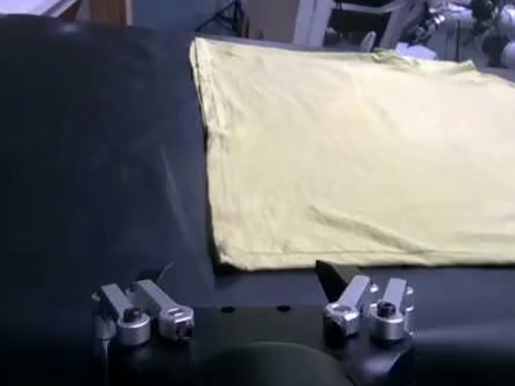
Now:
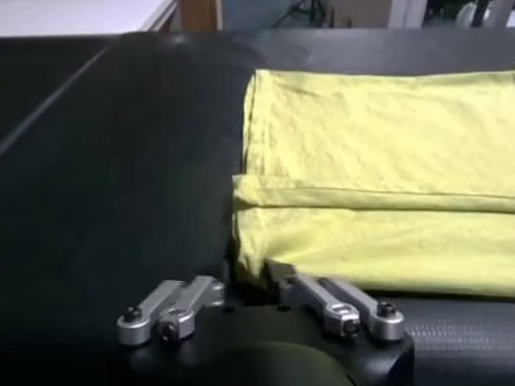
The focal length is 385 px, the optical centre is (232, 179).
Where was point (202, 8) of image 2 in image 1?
[111, 1]
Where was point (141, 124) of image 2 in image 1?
out of view
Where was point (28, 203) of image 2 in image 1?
out of view
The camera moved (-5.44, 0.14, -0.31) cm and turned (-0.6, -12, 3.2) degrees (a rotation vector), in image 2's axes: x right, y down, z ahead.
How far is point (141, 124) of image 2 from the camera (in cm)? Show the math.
In image 1: out of view, so can't triangulate
Depth by eye ≈ 42.9 cm
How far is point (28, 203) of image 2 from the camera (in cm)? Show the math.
In image 1: out of view, so can't triangulate
Depth by eye ≈ 33.1 cm
